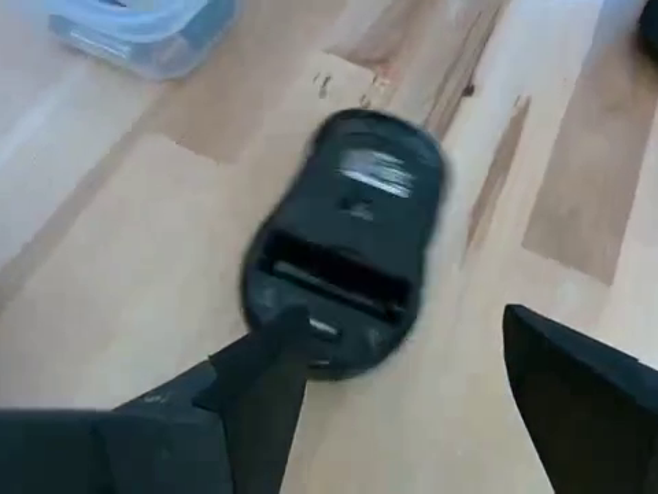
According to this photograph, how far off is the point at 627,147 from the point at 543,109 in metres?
0.05

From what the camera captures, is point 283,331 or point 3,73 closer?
point 283,331

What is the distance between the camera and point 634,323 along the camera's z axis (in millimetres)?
191

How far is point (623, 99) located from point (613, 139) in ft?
0.10

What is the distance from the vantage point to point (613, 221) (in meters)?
0.21

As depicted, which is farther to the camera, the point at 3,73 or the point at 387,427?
the point at 3,73

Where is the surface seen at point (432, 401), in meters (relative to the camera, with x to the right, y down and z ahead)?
(0.042, 0.062, 0.175)

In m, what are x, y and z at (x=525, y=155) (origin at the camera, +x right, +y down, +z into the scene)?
(0.100, -0.046, 0.219)

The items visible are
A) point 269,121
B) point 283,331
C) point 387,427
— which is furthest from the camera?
point 269,121

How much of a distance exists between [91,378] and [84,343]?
0.046 feet

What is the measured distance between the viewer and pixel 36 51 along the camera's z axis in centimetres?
23.0

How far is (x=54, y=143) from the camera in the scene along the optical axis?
0.21 metres

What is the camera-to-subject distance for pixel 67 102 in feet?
0.72

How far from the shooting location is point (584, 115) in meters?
0.23

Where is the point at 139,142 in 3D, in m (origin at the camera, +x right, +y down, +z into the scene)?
(-0.089, -0.049, 0.215)

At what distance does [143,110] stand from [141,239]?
0.224 ft

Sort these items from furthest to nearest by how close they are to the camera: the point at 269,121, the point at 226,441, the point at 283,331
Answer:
the point at 269,121 → the point at 283,331 → the point at 226,441

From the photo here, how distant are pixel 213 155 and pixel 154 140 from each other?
2.9 centimetres

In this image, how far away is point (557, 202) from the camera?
210mm

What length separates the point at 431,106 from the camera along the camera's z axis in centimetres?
22.9

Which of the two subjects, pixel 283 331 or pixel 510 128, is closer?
pixel 283 331

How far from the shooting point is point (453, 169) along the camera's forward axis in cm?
21.5

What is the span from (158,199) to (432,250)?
0.413ft
